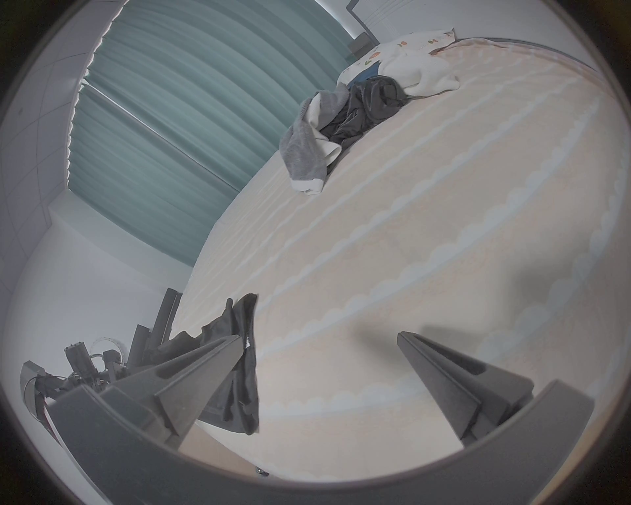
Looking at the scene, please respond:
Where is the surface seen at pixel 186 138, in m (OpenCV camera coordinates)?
(-1.173, -1.039, 1.128)

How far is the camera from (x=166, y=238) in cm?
185.8

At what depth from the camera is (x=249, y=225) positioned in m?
0.520

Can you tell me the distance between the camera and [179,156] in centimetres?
123.0

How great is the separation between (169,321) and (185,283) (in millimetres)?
617

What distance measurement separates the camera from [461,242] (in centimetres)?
10.8

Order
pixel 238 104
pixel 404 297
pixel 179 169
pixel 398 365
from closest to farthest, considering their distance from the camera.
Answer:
pixel 398 365, pixel 404 297, pixel 238 104, pixel 179 169

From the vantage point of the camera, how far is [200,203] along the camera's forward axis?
164.2 cm

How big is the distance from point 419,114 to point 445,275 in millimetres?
287

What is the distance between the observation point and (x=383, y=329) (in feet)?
0.400

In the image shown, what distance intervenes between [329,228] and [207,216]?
2040 mm

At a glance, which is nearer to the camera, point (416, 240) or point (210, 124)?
point (416, 240)

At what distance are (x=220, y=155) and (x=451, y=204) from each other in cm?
178.1

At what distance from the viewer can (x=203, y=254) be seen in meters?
1.075

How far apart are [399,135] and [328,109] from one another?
0.523 feet

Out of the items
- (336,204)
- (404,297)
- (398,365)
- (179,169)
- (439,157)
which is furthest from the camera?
(179,169)

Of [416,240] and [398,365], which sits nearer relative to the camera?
[398,365]

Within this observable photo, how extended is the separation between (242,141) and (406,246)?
5.442 ft

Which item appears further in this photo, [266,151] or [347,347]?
[266,151]

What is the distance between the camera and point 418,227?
0.141m

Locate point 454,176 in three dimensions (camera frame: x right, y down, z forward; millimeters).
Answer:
(140, -77, 132)

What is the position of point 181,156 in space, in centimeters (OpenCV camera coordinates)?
(-129.3, -92.7, 123.4)

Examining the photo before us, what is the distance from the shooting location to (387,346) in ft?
0.369
